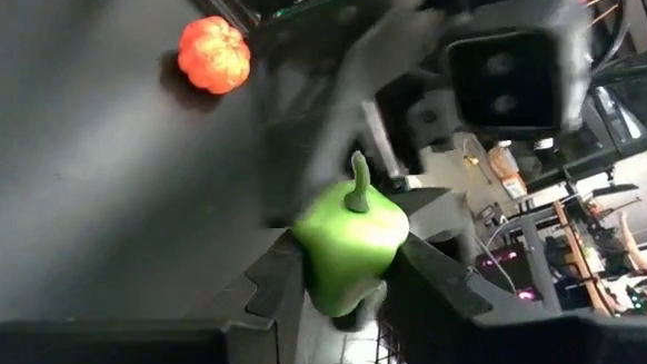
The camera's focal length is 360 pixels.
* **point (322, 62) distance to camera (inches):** 5
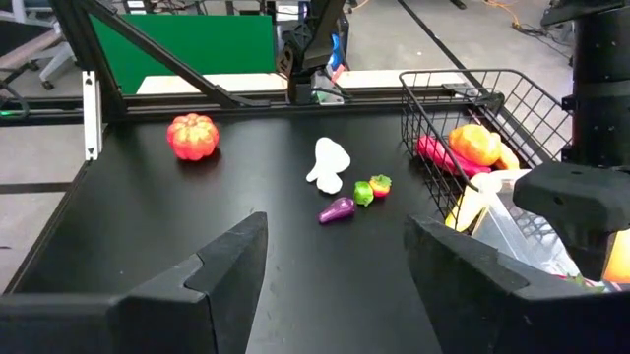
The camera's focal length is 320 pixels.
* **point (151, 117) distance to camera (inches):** 24
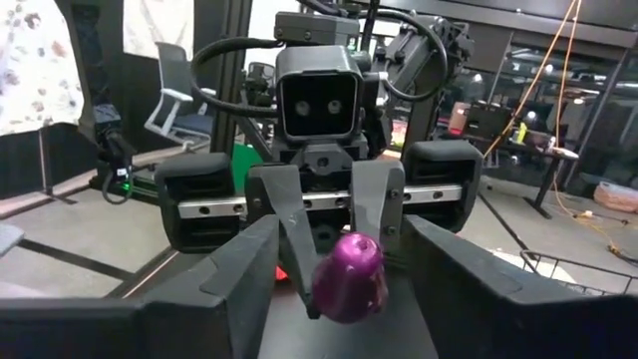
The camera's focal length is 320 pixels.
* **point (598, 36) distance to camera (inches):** 148
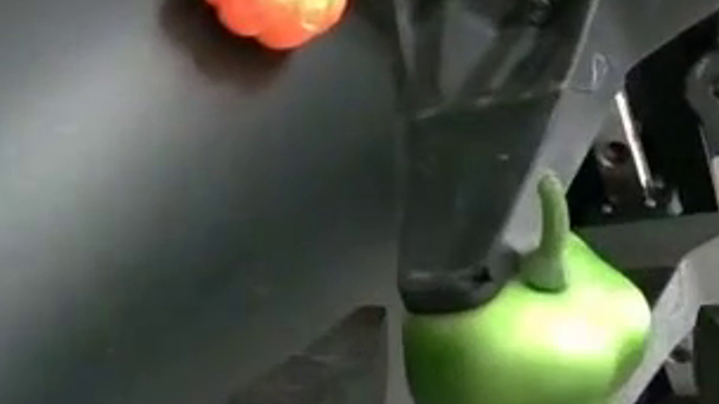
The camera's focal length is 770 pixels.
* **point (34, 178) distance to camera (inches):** 13
